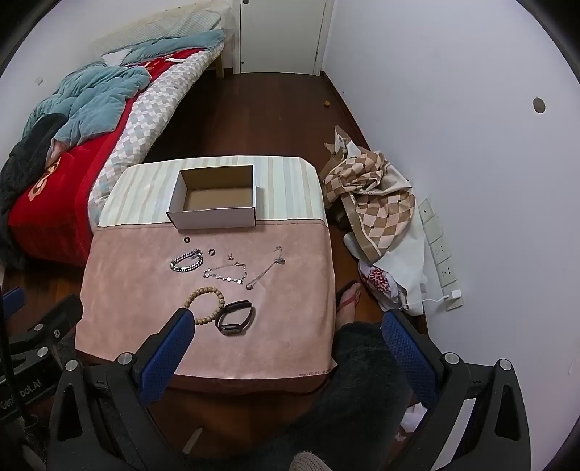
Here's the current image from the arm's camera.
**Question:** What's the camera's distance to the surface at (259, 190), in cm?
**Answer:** 52.2 centimetres

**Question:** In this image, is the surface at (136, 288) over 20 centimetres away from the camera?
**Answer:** yep

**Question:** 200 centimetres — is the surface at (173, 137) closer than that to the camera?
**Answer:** yep

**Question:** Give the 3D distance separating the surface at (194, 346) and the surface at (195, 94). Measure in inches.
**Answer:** 81.6 inches

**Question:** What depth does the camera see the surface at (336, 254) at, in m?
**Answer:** 0.957 metres

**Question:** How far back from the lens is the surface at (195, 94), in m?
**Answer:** 1.556 metres

